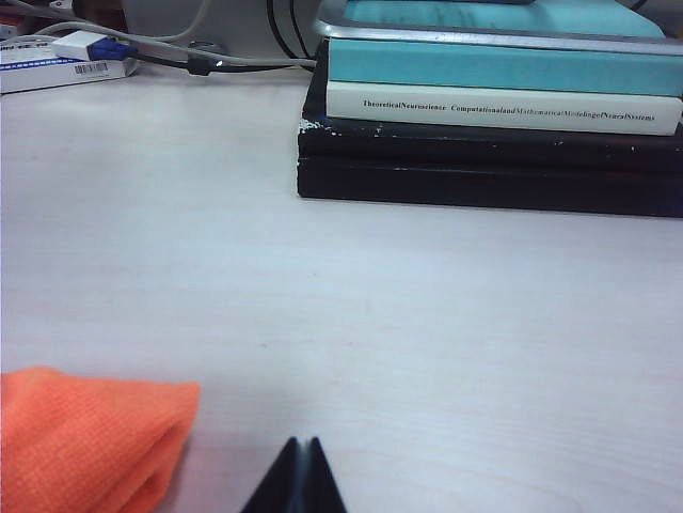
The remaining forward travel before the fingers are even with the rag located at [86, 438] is four centimetres.
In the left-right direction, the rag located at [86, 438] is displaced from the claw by eight centimetres to the left.
